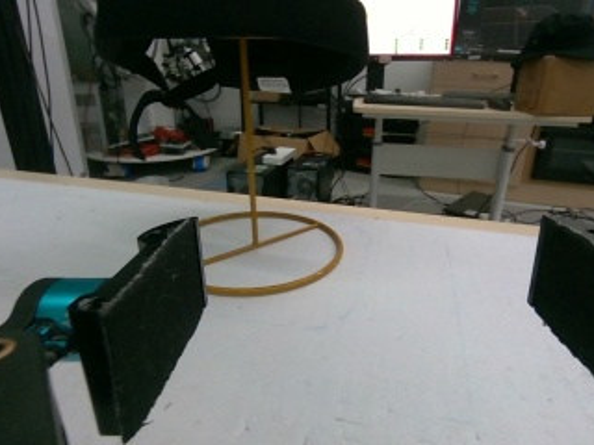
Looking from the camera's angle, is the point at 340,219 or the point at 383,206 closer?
the point at 340,219

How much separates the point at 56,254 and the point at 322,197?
5.077 ft

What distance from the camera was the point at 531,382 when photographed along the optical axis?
0.698 ft

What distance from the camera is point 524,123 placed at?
4.136 feet

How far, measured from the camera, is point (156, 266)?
0.260 feet

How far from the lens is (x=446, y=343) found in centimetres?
24.3

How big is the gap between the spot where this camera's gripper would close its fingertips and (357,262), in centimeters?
23.2

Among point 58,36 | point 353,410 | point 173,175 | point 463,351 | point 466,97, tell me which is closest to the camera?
point 353,410

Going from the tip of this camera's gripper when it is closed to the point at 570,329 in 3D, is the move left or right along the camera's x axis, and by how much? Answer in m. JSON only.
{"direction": "right", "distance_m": 0.043}

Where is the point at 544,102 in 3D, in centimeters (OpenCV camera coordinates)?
(79.1, -38.2, 122.8)

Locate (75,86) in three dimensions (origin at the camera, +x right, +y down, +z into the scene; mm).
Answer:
(-1279, -791, 2408)

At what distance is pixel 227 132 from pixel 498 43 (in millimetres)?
2164

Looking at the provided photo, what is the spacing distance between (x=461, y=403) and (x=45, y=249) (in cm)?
35.2

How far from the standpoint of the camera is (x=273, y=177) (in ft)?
5.556

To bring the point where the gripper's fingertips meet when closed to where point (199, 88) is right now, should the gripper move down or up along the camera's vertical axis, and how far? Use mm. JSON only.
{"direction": "up", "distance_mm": 132}

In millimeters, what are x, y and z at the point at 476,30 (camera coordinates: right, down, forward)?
(721, -773, 1567)

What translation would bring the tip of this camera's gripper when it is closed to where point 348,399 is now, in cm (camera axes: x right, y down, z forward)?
(1.0, 8.3, 9.4)

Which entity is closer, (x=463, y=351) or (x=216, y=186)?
(x=463, y=351)

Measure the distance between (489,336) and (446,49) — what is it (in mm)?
1571

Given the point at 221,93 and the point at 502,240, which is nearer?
the point at 502,240

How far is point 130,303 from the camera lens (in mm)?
70

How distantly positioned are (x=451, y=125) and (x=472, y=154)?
25.06 inches

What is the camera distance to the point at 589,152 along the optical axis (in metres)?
2.157

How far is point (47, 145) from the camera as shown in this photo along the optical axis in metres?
1.313

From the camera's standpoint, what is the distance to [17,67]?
1.203m

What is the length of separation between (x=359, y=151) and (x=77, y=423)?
8.979 feet

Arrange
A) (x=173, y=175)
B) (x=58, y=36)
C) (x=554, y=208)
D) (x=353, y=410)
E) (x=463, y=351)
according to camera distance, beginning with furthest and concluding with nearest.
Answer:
(x=173, y=175), (x=554, y=208), (x=58, y=36), (x=463, y=351), (x=353, y=410)
